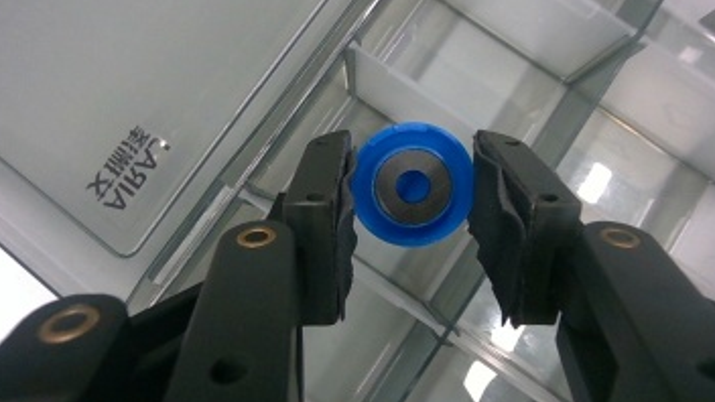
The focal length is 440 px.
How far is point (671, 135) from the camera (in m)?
0.151
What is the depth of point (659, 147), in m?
0.160
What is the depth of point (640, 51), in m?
0.125
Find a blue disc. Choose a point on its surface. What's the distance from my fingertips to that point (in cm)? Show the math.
Where the fingertips would meet: at (403, 167), depth ≈ 10.8 cm
Blue disc: at (411, 185), depth ≈ 9.7 cm
Ahead = object depth − fingertip depth = 9.7 − 10.8 = -1.1 cm
Right of the fingertips ≈ 0.1 cm
Down from the fingertips ≈ 0.4 cm
Total distance = √(ahead² + right² + down²) = √((-1.1)² + 0.1² + 0.4²) = 1.2 cm
